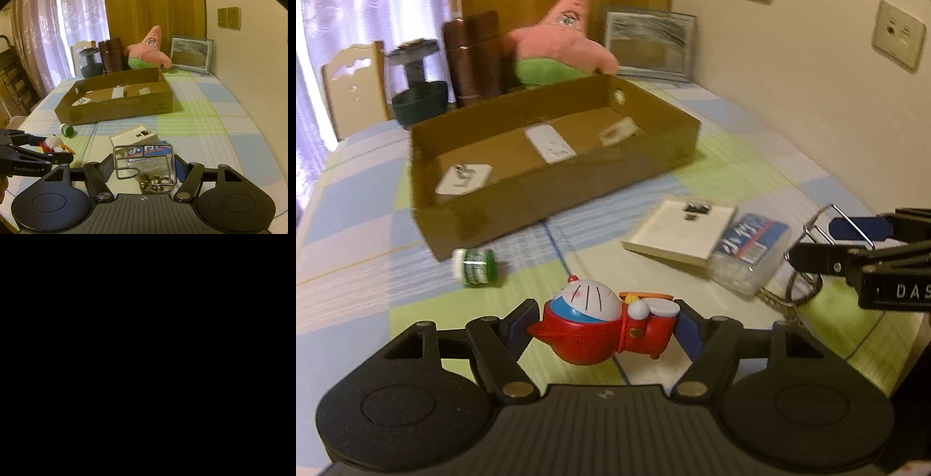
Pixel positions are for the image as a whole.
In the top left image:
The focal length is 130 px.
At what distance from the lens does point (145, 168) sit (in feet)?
0.694

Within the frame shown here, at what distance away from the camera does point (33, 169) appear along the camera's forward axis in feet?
0.343

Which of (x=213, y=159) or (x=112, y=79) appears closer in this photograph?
(x=213, y=159)

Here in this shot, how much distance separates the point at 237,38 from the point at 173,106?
0.341 m

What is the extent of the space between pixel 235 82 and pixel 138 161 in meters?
0.436

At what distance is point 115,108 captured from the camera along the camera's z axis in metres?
0.340

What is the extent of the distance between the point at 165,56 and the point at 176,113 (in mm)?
320

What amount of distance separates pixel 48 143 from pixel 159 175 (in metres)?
0.199

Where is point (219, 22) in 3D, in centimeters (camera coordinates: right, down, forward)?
(31.4, -42.2, 37.3)

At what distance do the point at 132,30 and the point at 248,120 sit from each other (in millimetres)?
625

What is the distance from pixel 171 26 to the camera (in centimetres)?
52.6

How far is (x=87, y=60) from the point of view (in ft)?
1.882

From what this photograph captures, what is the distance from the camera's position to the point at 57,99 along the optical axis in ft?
1.697

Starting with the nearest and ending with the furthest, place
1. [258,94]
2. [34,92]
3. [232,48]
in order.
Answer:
[258,94] < [232,48] < [34,92]

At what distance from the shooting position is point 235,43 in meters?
0.328

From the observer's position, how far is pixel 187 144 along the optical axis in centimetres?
27.9

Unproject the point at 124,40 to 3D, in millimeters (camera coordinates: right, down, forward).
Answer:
(-96, -424, 582)

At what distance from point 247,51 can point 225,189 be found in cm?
43.5

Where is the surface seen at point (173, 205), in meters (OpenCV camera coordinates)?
(0.013, 0.036, 0.050)

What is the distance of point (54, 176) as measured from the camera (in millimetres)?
68

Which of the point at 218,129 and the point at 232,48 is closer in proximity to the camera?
the point at 218,129

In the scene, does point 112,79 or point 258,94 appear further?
point 112,79

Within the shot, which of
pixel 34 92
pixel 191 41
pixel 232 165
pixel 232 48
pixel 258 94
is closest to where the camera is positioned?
pixel 232 165
